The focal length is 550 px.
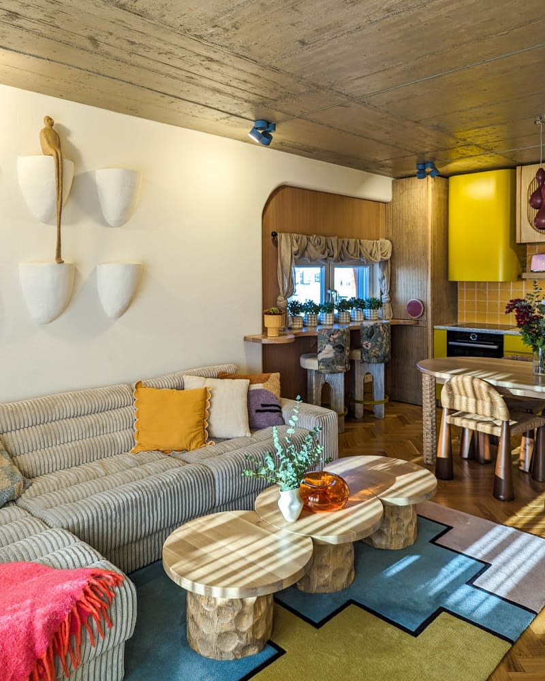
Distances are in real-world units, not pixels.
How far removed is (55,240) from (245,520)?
2192 mm

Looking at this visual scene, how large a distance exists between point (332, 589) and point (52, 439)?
182 cm

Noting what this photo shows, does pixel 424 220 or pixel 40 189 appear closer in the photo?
pixel 40 189

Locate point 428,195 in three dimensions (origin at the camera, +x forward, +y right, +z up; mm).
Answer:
(6156, 1743, 1628)

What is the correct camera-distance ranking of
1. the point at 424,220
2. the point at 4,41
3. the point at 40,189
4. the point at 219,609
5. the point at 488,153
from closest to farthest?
the point at 219,609 → the point at 4,41 → the point at 40,189 → the point at 488,153 → the point at 424,220

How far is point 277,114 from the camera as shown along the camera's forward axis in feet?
12.8

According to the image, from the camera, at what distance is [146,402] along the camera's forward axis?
12.0ft

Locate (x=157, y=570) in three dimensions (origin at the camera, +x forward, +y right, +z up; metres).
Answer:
(2.96, -0.62, -1.24)

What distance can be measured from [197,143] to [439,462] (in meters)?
3.12

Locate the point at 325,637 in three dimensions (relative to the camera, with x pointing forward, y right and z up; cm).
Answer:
(239, 23, -129)

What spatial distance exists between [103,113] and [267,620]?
130 inches

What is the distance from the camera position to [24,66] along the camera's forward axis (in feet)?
9.84

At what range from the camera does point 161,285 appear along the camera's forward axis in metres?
4.22

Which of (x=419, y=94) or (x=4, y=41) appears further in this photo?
(x=419, y=94)

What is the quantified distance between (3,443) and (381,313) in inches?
179

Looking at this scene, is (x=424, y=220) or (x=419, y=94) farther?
(x=424, y=220)

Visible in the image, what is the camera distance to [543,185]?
13.3 ft

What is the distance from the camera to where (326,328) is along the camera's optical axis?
16.8ft

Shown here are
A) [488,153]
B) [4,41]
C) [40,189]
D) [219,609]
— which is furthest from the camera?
[488,153]

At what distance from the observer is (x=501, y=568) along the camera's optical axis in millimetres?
2932

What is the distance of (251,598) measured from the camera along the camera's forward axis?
2217 millimetres

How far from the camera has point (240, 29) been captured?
2.55 metres

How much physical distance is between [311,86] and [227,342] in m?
2.20
